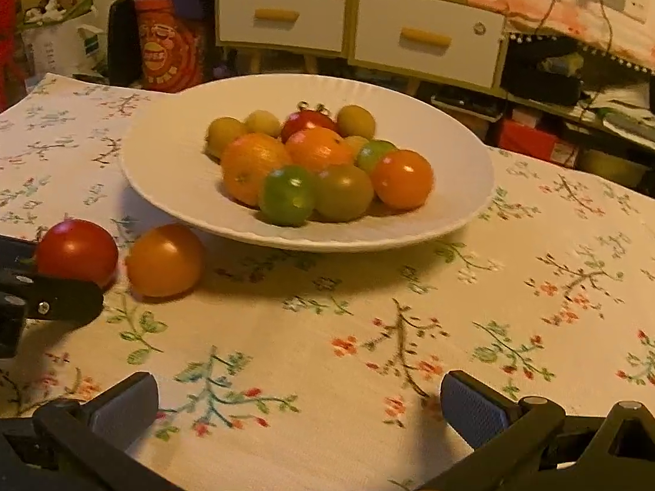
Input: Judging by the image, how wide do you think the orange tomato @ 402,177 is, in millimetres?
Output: 29 millimetres
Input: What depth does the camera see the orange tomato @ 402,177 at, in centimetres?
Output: 20.1 centimetres
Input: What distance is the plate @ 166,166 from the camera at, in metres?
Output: 0.221 metres
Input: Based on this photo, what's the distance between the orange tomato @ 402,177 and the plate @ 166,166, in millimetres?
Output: 121 millimetres
